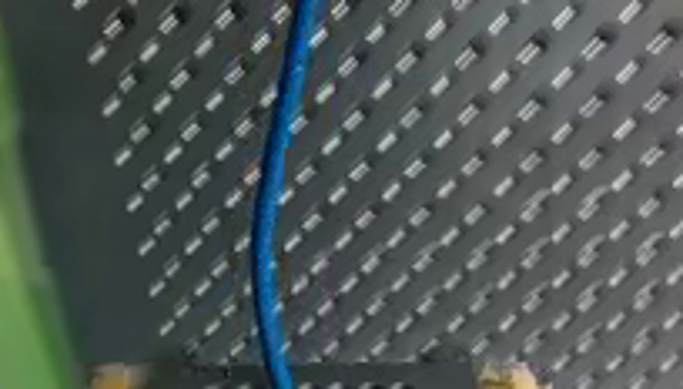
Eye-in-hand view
Distance from the spot at (48, 41) to the spot at (112, 199) (centimetres)?
About 6.5 cm.
How far into the scene is the spot at (457, 176), counting from the camera (centimetres)?
It's roughly 36.5 cm from the lens.
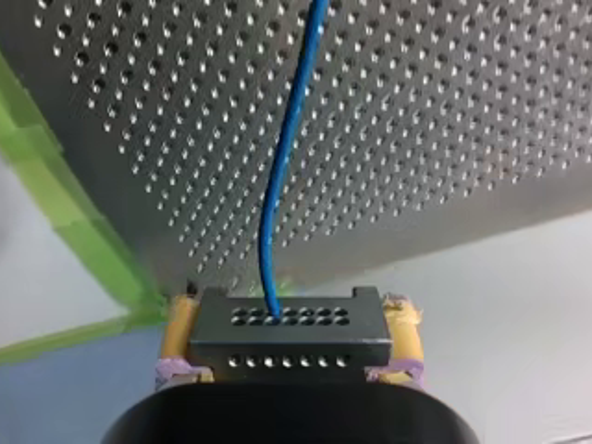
Distance from the spot at (148, 374) to the spot at (474, 84) (centimetres)?
About 44.0 cm.
How far into the scene is the spot at (67, 420), counting from the camera (centimetres)?
It's roughly 64.7 cm from the lens.
